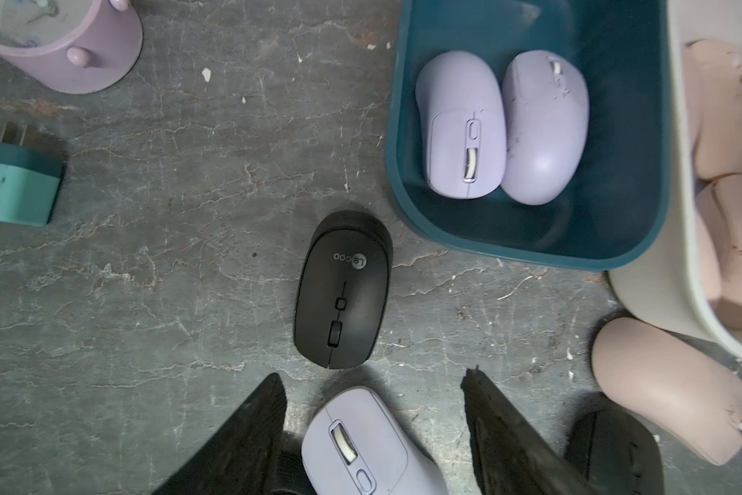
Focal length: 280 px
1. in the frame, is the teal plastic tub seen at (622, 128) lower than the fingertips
No.
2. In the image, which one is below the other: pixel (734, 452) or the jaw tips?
Pixel (734, 452).
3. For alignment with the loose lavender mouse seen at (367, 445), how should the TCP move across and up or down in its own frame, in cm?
Left 0.5 cm, then down 8.8 cm.
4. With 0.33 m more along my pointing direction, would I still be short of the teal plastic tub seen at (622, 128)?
No.
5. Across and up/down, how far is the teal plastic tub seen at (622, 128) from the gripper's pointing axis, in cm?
Right 16.6 cm, then up 6.4 cm.
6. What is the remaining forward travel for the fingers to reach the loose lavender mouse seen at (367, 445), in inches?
1.2 in.
